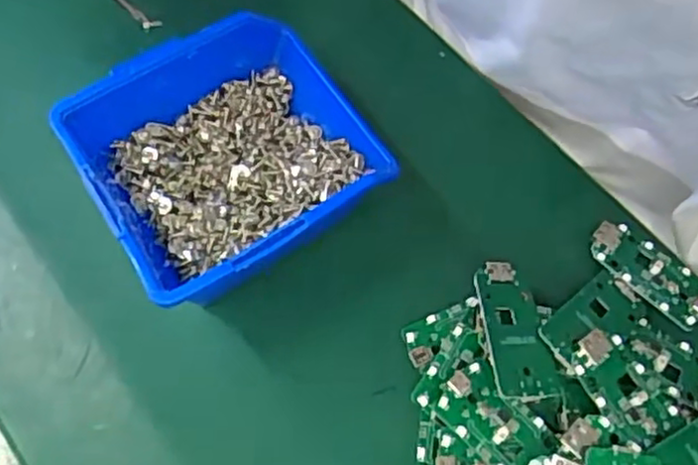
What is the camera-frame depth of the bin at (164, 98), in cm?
33.2
